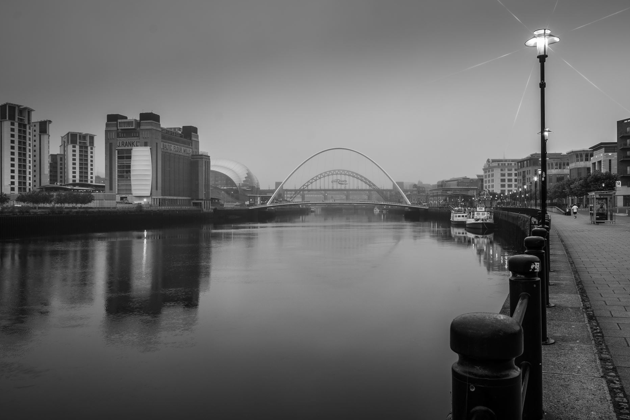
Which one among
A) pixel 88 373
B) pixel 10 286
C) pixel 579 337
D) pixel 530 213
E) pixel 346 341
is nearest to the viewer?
pixel 579 337

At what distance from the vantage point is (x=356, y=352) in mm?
11736

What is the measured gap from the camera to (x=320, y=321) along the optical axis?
49.3 ft

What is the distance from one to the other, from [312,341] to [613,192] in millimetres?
36246

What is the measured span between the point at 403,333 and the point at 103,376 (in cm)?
777

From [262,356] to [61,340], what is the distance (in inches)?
229

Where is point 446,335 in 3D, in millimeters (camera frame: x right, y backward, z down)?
(3699, -13293, 3536)

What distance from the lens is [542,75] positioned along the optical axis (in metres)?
11.7

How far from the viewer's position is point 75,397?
9.26 m

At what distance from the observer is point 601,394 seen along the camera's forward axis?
418cm

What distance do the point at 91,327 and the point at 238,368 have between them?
242 inches

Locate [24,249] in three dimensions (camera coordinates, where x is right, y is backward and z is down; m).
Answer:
(-23.51, -38.40, 3.22)

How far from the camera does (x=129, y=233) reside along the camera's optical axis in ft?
200

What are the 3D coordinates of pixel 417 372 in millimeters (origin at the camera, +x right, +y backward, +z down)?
(2260, -10444, 3587)

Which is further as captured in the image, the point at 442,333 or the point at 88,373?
the point at 442,333

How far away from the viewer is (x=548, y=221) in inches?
674

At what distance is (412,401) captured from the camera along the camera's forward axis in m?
9.07

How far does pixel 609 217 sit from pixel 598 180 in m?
34.1

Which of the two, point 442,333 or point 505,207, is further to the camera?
point 505,207

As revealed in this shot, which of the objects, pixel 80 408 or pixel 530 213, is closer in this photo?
pixel 80 408

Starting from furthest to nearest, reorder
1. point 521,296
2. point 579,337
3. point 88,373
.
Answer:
point 88,373, point 579,337, point 521,296

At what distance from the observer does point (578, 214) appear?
58.2 metres

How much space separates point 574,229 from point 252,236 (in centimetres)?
3715
